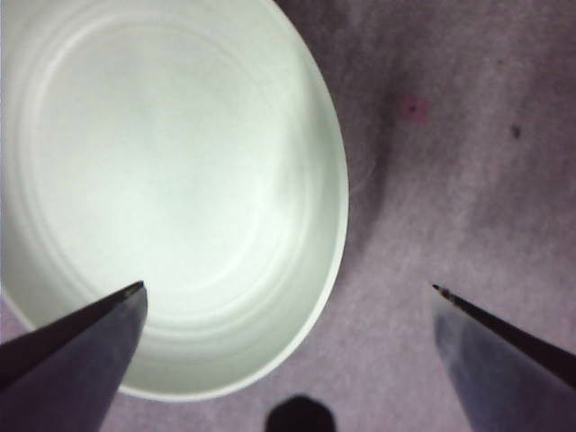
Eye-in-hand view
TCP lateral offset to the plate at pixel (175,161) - left by 5.7 centimeters
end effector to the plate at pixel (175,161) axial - 7.6 centimeters
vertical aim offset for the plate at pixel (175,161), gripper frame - up by 2.6 centimeters
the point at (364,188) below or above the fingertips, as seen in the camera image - above
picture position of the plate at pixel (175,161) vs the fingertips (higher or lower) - higher
